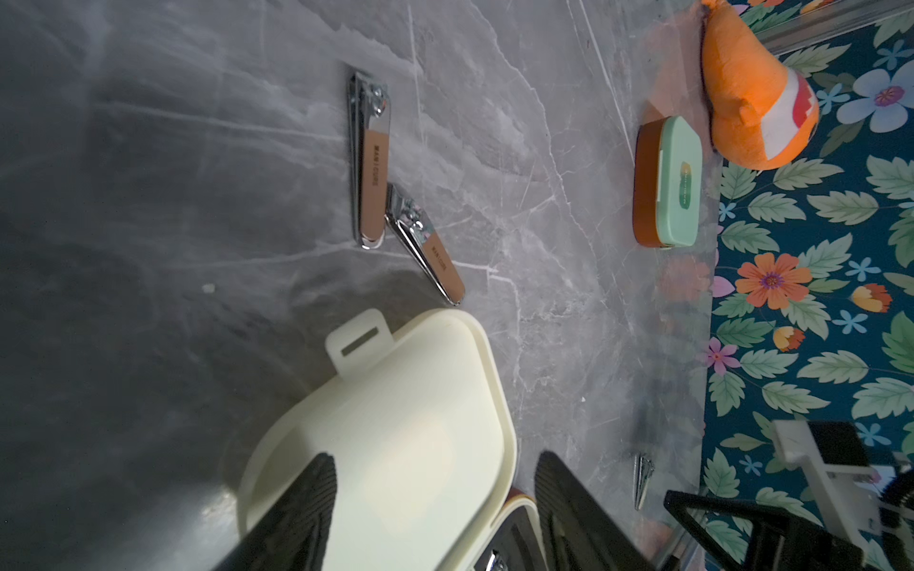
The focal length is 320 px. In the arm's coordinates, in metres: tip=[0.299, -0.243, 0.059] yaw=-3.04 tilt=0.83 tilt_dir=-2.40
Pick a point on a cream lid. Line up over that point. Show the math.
Cream lid: at (395, 395)
Spot straight below the gripper: (382, 429)
Error right in the image ≈ 0.007 m
Error up in the image ≈ 0.010 m
Image right, in the arm's axes = (cos(yaw), sin(yaw)) = (cos(-3.04), sin(-3.04)) = (-0.995, -0.101)
Image up, in the arm's axes = (-sin(yaw), cos(yaw)) = (0.101, -0.995)
Move = error right * image right + error up * image up = 0.007 * (-0.995, -0.101) + 0.010 * (0.101, -0.995) = (-0.006, -0.011) m
Goal = tip + move = (0.299, -0.243) + (-0.006, -0.011) = (0.293, -0.254) m
Length of the move = sqrt((-0.006)^2 + (-0.011)^2) = 0.013 m
Already lined up (within 0.02 m)? 0.013 < 0.02, so yes
